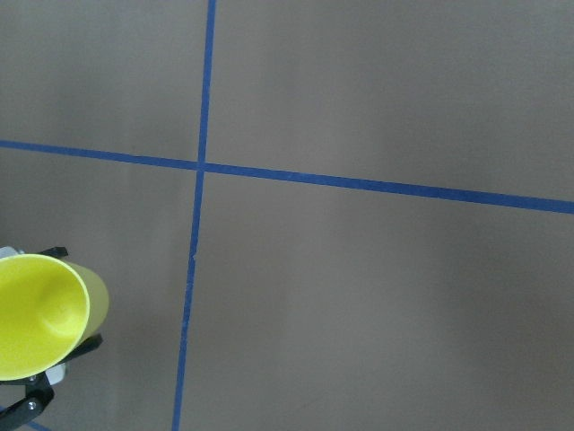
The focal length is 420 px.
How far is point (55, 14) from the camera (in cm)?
55.3
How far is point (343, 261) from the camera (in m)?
0.413
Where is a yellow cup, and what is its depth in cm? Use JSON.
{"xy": [55, 301], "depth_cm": 33.3}
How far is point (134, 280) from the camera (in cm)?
51.7
